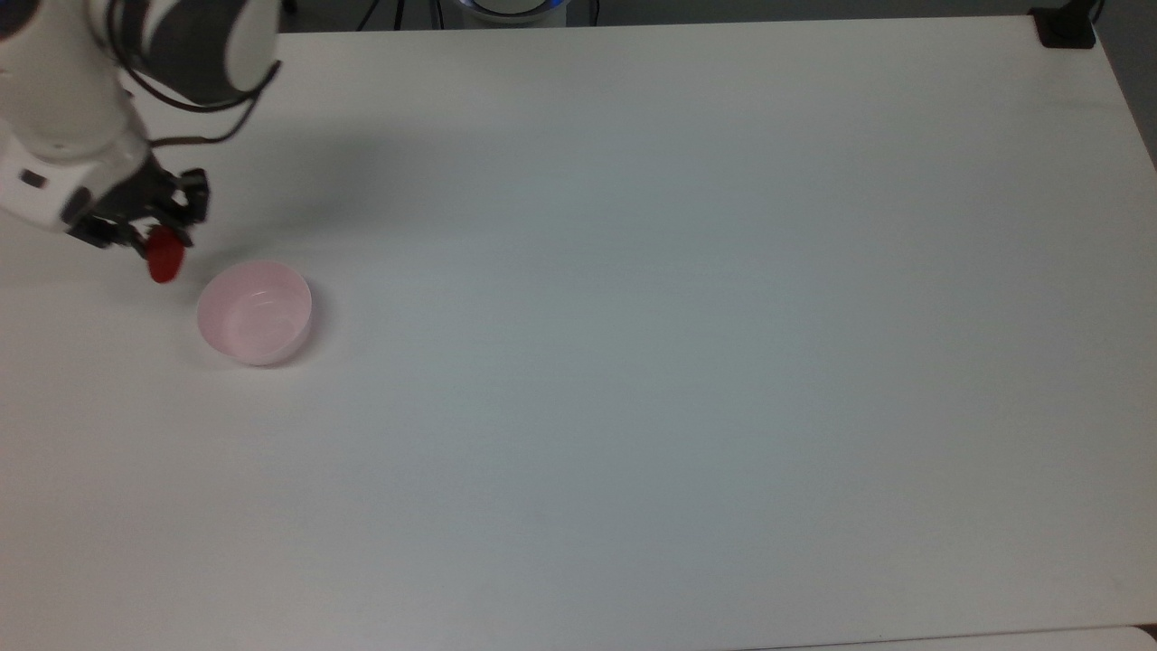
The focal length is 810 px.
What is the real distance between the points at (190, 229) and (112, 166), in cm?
18.5
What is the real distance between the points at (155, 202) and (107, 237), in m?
0.075
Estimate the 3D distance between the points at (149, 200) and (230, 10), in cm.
22.8
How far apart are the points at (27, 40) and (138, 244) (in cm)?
32.5
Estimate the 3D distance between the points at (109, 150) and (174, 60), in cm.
10.8
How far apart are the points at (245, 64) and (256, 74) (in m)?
0.016
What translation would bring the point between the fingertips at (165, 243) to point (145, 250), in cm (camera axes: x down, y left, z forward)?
0.9, 1.3, -1.7
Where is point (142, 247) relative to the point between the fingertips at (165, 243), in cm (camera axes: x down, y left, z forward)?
0.6, 1.2, -2.4
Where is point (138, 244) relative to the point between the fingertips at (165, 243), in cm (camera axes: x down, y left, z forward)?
0.4, 1.1, -3.2
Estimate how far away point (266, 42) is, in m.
0.618
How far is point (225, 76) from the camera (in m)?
0.601
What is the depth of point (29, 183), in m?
0.634
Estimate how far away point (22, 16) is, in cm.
52.6
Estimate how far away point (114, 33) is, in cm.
59.2
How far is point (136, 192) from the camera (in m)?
0.706
